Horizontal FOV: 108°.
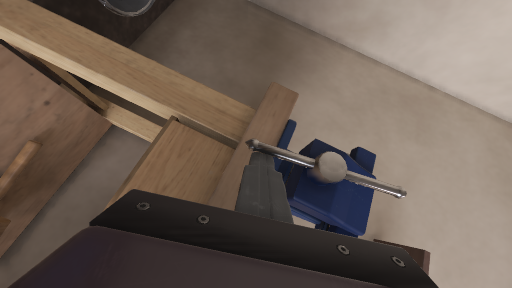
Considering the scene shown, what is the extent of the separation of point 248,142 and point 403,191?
0.155 m

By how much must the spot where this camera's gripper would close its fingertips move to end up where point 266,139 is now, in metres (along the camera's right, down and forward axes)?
(0.011, -0.027, 0.082)

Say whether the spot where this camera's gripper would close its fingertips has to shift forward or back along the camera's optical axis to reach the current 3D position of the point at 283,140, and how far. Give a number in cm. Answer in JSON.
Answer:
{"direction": "forward", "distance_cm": 7.9}

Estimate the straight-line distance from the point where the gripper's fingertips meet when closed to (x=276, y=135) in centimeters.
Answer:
9.5

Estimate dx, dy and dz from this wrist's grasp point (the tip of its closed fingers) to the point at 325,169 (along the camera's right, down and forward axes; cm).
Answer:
(5.9, 0.3, -1.6)

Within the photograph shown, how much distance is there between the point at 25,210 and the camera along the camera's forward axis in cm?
62.8

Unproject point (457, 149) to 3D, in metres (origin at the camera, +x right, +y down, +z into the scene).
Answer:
(1.158, 0.032, 1.077)

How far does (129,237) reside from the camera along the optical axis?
0.166 feet

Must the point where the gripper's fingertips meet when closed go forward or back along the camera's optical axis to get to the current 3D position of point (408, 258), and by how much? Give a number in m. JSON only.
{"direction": "back", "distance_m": 0.114}

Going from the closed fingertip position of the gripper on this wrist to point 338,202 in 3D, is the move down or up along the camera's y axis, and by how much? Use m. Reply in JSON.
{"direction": "down", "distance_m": 0.041}

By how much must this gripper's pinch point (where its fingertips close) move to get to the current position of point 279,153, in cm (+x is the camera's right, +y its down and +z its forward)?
(1.8, -1.1, -0.9)

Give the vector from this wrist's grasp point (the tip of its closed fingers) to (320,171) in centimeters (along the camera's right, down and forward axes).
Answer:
(5.4, 0.5, -1.6)

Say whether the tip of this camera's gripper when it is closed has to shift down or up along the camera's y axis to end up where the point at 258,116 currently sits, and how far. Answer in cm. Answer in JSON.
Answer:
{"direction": "up", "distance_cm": 6.1}

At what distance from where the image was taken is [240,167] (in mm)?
249

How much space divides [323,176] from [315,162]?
0.015m

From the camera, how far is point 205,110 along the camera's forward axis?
0.317 meters

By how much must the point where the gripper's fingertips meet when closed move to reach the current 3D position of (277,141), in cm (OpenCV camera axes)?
(2.7, -2.4, 8.4)

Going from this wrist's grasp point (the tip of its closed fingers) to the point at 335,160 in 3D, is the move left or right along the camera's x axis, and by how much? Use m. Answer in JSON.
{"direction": "right", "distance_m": 0.070}

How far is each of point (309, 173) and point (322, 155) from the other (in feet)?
0.082

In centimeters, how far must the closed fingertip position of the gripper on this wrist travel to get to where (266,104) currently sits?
12.9
